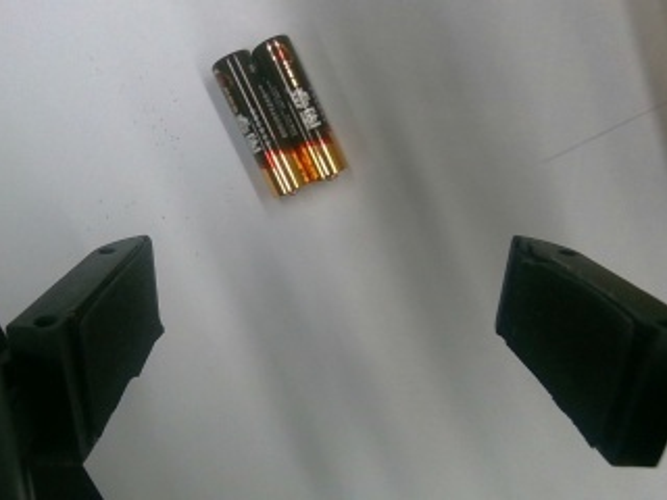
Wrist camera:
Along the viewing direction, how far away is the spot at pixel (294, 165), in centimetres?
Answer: Looks like 15.2 cm.
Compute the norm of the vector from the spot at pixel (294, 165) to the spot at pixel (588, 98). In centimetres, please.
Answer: Around 12.0 cm, point to point.
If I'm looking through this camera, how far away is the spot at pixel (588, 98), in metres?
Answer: It's roughly 0.185 m from the lens.
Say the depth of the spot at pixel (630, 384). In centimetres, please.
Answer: Around 7.1 cm.
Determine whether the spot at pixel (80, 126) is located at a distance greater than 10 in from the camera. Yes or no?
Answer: no
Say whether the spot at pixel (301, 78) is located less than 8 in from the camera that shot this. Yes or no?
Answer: yes
